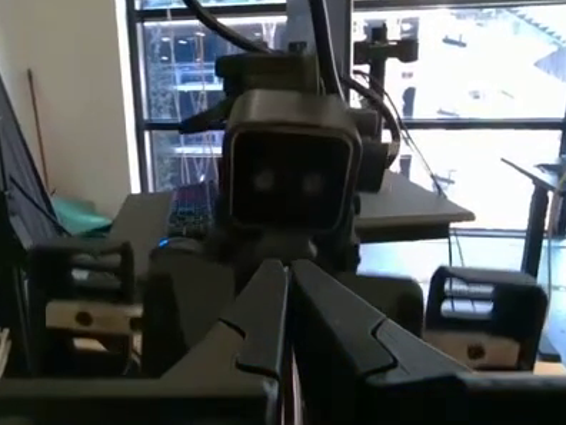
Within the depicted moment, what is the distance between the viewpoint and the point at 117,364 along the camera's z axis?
0.18 m

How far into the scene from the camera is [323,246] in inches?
7.12

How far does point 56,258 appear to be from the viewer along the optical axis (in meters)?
0.16

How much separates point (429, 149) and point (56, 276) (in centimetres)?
358.6

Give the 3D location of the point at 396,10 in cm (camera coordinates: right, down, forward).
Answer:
(81.5, -146.0, 334.3)

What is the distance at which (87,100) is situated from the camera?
3.44 metres

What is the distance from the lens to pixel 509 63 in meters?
3.38

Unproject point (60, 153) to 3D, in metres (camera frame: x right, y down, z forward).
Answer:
(-1.778, -0.470, 3.542)

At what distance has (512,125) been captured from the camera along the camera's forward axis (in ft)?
11.38

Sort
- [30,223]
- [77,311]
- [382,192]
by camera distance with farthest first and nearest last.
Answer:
1. [382,192]
2. [30,223]
3. [77,311]

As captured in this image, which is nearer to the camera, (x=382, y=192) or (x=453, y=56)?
(x=382, y=192)

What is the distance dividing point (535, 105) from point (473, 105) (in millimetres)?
431

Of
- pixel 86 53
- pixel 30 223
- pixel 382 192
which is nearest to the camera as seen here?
pixel 30 223

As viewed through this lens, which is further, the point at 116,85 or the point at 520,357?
the point at 116,85

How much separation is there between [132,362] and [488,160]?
12.173 ft

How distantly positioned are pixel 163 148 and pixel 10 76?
1266 mm

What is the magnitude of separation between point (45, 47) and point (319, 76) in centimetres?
376.0

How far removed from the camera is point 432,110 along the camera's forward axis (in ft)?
11.43

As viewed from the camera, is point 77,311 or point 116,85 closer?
point 77,311

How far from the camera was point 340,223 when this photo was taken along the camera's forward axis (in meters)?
0.18

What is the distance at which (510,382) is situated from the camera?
0.04 metres

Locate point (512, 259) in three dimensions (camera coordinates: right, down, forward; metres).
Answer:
(1.510, 0.308, 3.172)

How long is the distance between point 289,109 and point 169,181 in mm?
3774
